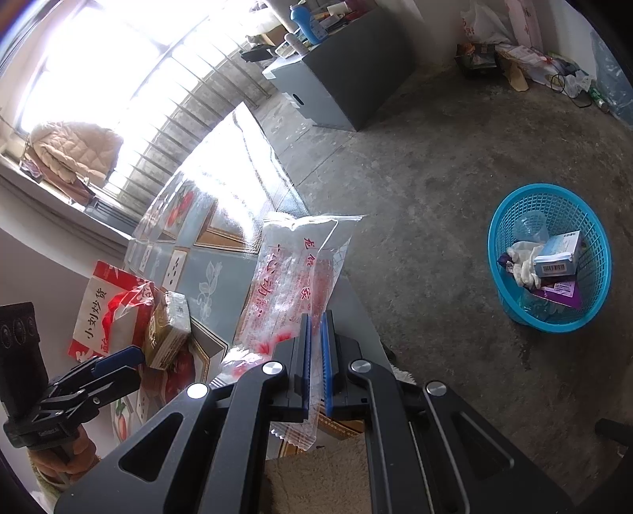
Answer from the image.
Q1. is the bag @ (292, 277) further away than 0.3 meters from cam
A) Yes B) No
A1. B) No

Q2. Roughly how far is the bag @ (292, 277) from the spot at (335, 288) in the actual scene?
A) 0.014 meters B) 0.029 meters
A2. B) 0.029 meters

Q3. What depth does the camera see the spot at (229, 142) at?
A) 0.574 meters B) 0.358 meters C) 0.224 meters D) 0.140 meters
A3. B) 0.358 meters

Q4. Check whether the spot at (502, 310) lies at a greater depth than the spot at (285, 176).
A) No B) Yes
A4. B) Yes

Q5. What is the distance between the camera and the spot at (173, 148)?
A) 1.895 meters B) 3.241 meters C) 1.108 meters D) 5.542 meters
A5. A) 1.895 meters

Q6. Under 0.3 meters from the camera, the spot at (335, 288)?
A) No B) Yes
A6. B) Yes

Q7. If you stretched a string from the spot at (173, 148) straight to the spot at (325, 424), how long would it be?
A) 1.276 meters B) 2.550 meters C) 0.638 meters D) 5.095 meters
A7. B) 2.550 meters

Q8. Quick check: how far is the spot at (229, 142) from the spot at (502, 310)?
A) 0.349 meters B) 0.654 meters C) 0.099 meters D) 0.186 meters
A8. B) 0.654 meters

